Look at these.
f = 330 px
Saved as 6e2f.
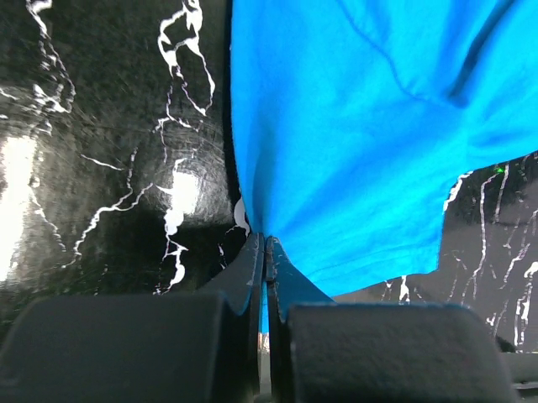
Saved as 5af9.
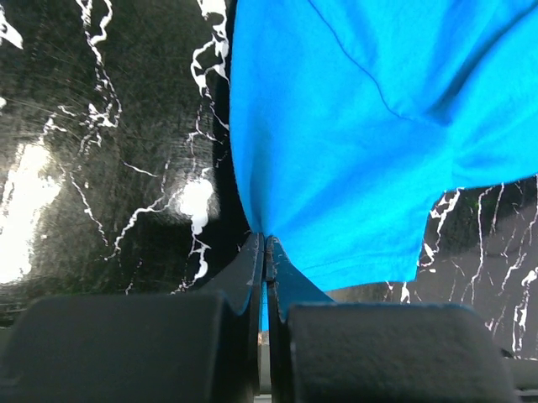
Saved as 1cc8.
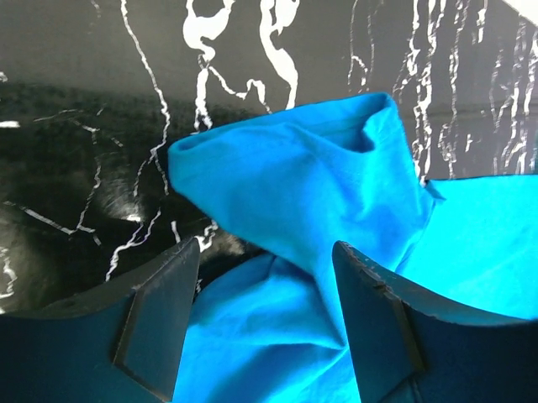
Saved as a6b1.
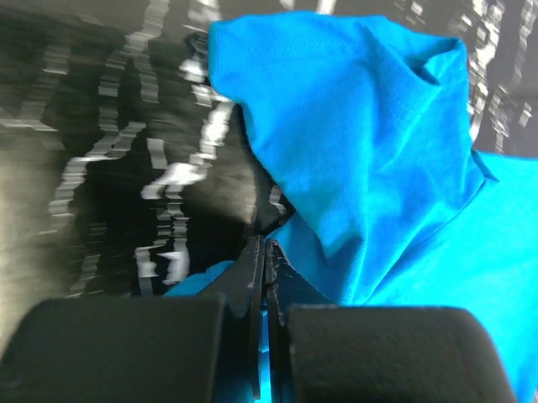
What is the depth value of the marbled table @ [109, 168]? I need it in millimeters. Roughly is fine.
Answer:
115
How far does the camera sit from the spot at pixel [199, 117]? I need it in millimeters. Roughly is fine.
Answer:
126
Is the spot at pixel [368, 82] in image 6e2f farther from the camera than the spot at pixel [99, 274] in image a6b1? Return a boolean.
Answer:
true
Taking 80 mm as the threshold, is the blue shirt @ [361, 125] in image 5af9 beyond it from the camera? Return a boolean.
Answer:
true
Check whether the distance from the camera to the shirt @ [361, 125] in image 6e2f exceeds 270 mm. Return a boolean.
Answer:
false
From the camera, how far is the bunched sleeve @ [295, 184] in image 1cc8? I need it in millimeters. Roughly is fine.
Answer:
162
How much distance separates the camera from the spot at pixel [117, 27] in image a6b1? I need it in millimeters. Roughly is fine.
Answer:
105
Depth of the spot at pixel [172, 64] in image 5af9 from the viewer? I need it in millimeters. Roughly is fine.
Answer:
158
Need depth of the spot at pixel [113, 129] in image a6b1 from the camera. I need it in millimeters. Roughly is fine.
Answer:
112
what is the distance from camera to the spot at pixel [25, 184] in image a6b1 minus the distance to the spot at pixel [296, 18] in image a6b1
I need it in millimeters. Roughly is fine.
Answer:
-24
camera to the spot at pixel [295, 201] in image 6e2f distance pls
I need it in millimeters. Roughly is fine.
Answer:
162
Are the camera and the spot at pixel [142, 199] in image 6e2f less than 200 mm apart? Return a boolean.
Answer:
true
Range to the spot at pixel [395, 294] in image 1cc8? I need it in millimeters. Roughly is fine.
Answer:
81
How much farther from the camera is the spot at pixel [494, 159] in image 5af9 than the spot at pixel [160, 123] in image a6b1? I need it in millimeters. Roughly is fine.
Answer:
111
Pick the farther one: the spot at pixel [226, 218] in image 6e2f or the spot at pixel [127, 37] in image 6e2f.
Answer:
spot at pixel [226, 218] in image 6e2f
